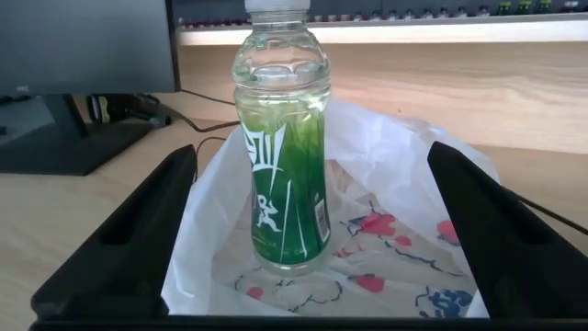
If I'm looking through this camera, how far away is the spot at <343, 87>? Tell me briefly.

Depth: 19.3 inches.

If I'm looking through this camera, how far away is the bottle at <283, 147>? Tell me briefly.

Depth: 8.0 inches.

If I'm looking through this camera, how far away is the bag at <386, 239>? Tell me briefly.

Depth: 11.7 inches.

